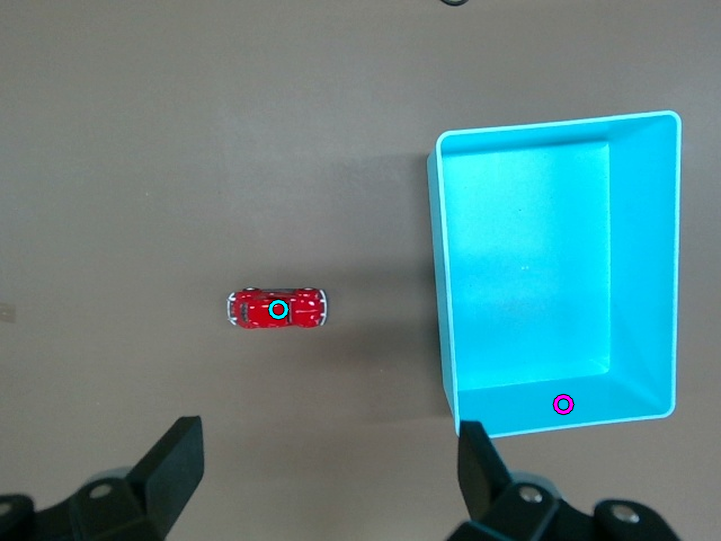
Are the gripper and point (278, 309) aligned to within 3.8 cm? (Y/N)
N

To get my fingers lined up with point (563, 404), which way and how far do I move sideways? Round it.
About 25 cm right.

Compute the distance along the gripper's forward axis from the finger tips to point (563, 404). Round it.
32 cm from the fingertips.

